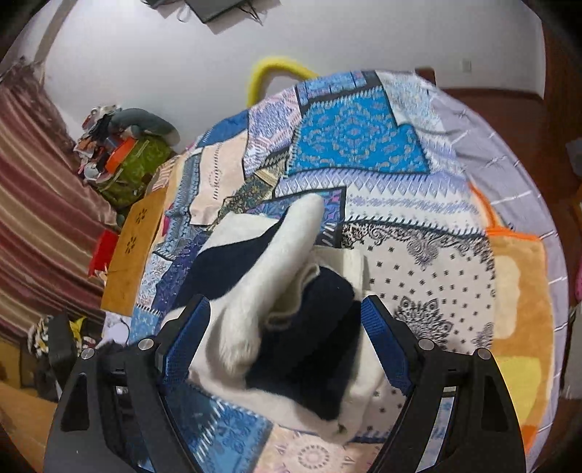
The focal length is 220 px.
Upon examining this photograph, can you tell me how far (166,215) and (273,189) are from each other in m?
0.369

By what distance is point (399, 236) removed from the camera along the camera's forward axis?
0.253 metres

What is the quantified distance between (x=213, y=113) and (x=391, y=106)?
52.67 inches

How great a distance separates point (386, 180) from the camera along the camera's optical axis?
319mm

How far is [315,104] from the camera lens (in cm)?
47.7

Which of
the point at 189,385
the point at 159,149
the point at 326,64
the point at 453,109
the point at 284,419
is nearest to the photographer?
the point at 284,419

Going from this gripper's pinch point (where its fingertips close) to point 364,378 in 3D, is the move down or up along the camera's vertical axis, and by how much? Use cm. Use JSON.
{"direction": "down", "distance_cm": 9.3}

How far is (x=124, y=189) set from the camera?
4.382 ft

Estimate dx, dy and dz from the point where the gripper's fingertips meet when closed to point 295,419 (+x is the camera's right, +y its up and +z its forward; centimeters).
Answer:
(1.0, -13.9, 4.2)

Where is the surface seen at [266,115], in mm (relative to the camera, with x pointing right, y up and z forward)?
(-51, 351, 556)

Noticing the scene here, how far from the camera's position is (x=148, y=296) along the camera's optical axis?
44.9 cm

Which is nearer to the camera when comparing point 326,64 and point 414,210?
point 414,210

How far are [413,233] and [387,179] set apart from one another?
0.111 metres

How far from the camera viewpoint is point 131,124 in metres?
1.142

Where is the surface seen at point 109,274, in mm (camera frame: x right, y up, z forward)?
(-737, -141, 730)

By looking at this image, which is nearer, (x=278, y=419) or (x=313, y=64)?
(x=278, y=419)

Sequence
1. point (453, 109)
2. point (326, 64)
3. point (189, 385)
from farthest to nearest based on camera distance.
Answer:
1. point (326, 64)
2. point (453, 109)
3. point (189, 385)

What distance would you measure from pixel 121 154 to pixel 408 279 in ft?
5.519

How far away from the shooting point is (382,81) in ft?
1.336

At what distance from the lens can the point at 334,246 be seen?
0.267 m

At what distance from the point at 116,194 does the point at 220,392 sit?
180.5 cm

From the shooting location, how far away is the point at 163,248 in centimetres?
52.8

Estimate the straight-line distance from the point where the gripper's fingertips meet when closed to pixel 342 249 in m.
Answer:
0.139

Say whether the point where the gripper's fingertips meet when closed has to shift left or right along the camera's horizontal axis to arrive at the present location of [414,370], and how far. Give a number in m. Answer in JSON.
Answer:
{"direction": "right", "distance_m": 0.045}

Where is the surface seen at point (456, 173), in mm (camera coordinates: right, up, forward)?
(286, 113, 280)

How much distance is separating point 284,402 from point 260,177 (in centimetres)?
42.2

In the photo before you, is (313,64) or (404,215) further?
(313,64)
